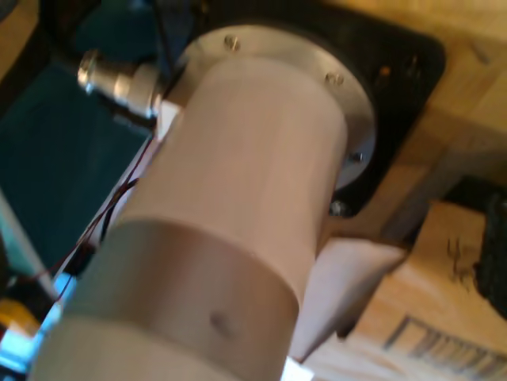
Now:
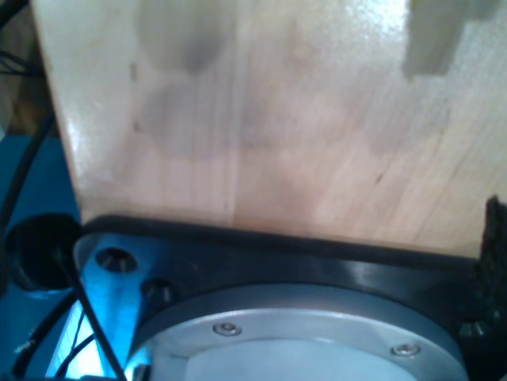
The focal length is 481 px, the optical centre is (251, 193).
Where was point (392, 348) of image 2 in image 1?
[327, 76]
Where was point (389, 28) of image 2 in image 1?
out of view
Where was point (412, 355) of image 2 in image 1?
[338, 84]
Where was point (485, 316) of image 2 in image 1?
[390, 71]
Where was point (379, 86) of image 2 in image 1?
out of view
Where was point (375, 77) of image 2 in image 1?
out of view
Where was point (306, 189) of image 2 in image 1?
out of view
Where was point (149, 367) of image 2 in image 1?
[186, 74]
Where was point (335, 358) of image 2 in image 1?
[292, 77]
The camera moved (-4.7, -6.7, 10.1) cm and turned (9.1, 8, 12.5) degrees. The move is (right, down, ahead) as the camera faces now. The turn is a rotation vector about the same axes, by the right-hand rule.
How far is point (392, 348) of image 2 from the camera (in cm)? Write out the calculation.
Same point in image 1: (327, 76)
Lens distortion: small
With the camera's turn undone = (327, 76) rotated by (-9.1, -8, -12.5) degrees = (241, 149)
Disparity in y = 149 − 348 = -199 px
Pixels from centre = 149 − 193 = -44 px
Depth = (focal length × move down − pixels from centre × move ahead) / disparity = (481 × (-6.7) − (-44) × 10.1) / (-199) = (-3222.7 − (-444.4)) / (-199) = -2778.3 / (-199) = 14.0 cm
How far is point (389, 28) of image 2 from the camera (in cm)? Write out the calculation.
Same point in image 1: out of view, so can't triangulate
Depth by eye ≈ 9.2 cm
